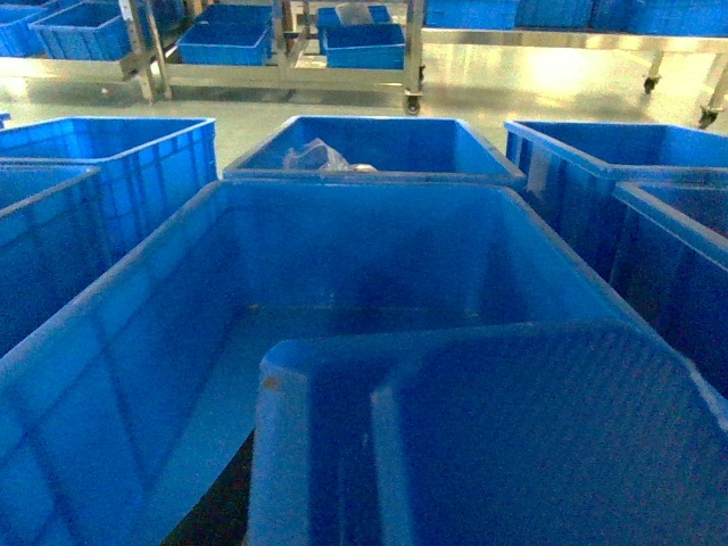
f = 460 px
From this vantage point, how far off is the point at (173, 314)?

approx. 366 mm

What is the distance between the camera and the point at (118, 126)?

approx. 957 mm

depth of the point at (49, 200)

approx. 463 mm

